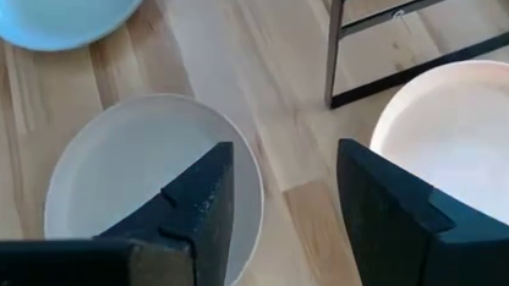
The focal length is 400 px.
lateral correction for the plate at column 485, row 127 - Right
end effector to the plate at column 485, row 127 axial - 20 cm
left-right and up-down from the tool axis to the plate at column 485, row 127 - Right 19 cm, down 9 cm
